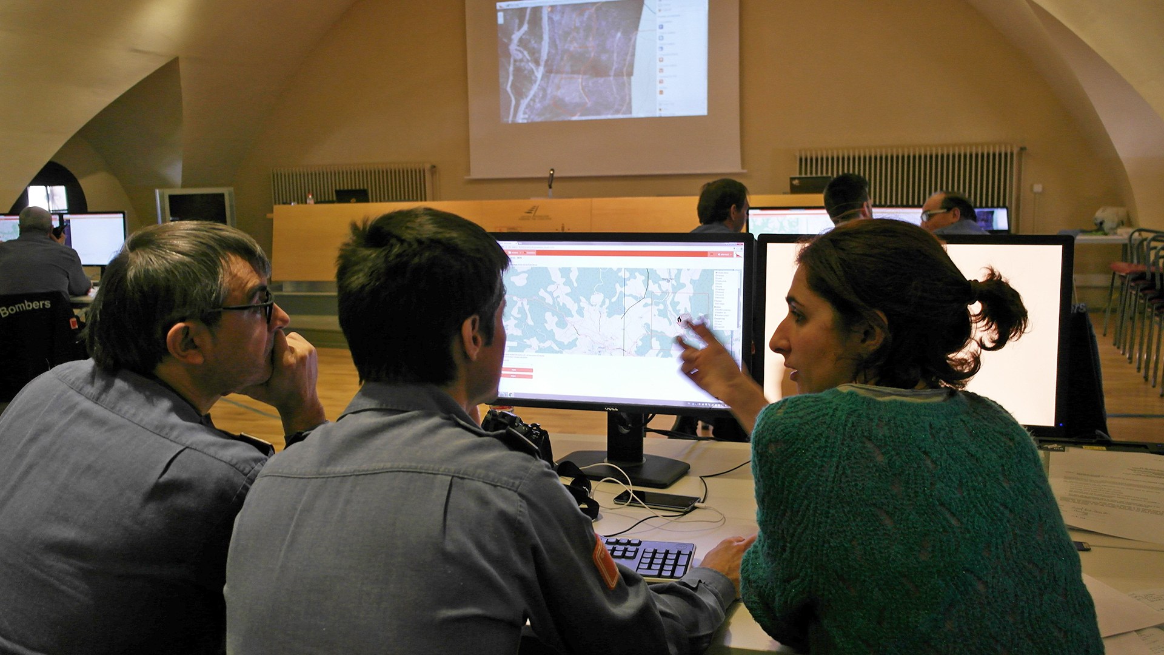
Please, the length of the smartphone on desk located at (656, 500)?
0.14 m
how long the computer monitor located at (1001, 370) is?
0.53 m
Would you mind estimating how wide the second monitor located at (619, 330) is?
0.53 m
